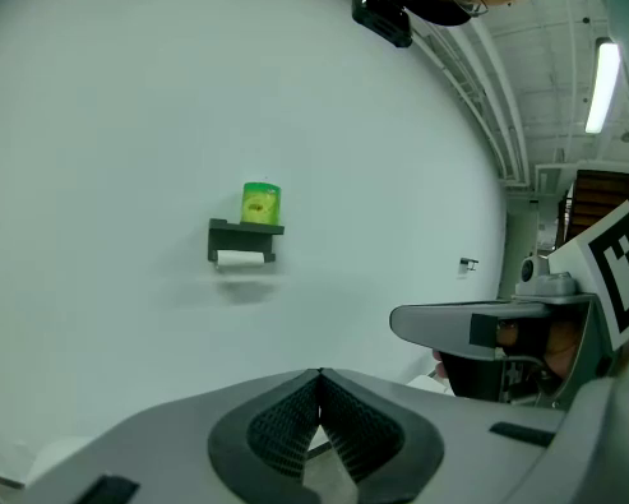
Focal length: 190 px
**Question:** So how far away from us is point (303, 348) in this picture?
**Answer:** I'd say 604 mm.

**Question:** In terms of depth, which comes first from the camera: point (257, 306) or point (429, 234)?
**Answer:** Point (257, 306), by the look of it.

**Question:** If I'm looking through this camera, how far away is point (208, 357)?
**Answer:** Close to 446 mm.

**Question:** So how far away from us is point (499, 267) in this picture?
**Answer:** Roughly 2714 mm.

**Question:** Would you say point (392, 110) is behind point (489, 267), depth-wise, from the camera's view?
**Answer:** No.

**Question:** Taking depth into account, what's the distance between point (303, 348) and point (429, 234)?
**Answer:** Estimated: 915 mm.

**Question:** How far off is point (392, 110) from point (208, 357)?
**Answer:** 1223 mm or so.

